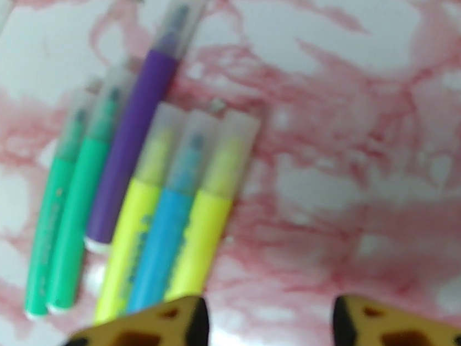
Question: If you traced a finger across the picture starting from its right side, would it hit the yellow pen at (x=238, y=129) after the blue pen at (x=164, y=239)?
Answer: no

Question: With only rightward moves allowed in the camera's view, which of the blue pen at (x=164, y=239) or the yellow pen at (x=238, y=129) should be moved to close the gap between them?
Answer: the blue pen

Question: To push the purple pen at (x=189, y=1) toward the gripper, which side of it should your hand go on, left or right, as seen from the camera?
Answer: left

